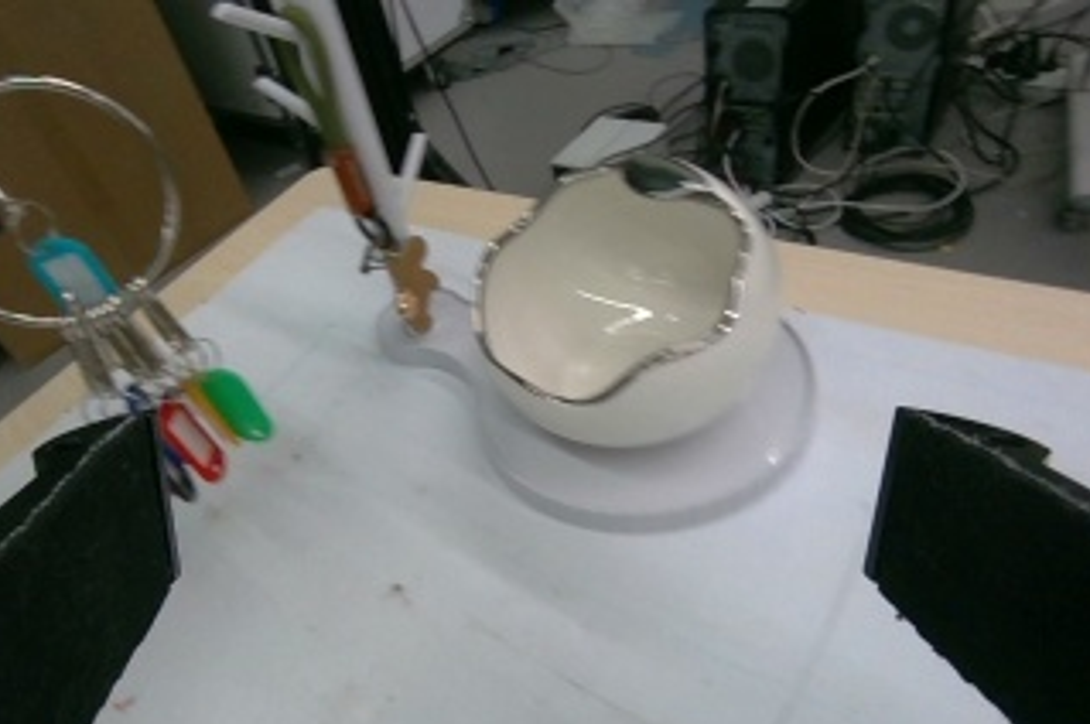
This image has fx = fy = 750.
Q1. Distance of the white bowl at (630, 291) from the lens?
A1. Approximately 38.2 centimetres.

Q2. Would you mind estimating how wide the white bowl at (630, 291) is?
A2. It measures about 12.2 centimetres.

